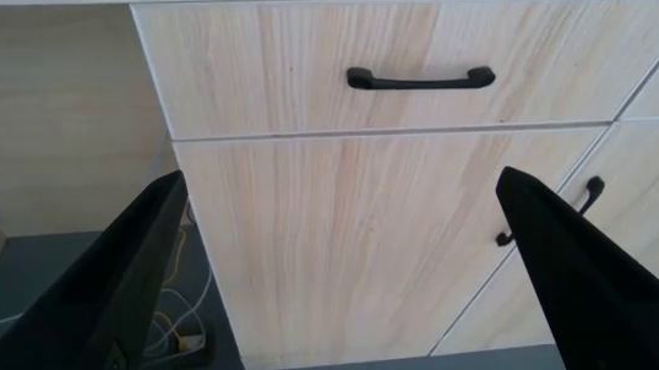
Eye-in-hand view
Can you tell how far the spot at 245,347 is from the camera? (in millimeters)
857 mm
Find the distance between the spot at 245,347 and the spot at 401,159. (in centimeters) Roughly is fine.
62 cm
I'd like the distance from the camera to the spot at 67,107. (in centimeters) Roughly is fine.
93 cm
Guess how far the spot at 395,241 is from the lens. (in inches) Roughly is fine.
23 in
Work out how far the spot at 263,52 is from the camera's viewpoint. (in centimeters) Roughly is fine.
31 cm
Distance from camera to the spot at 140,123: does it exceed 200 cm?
no
